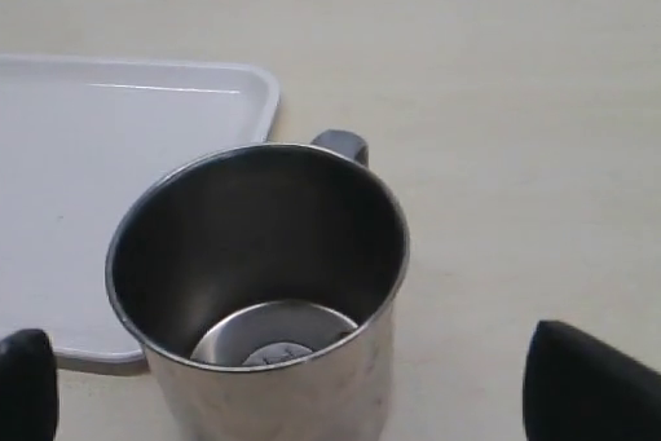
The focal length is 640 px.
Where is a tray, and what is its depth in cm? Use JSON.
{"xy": [32, 153], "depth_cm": 34.7}
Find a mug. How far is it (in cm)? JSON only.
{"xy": [258, 264], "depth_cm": 23.0}
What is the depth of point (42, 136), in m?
0.359
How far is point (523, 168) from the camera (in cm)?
30.0
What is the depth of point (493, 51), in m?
0.375
